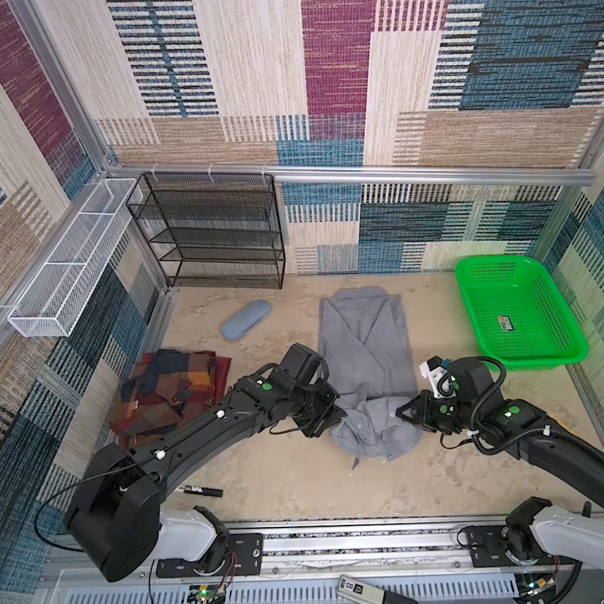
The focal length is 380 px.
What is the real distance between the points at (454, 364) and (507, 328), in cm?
49.5
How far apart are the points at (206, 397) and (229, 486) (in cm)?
21.0
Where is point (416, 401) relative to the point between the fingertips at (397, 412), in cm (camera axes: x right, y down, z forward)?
3.0, -3.4, -4.2
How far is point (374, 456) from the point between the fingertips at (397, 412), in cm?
10.3
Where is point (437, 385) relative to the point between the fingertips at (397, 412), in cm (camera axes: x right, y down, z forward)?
6.7, -7.0, -6.3
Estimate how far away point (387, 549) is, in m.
0.766
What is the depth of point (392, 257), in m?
1.236
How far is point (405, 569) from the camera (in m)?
0.740
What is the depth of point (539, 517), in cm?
64.6
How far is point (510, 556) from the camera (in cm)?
73.9
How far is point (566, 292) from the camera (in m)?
1.092
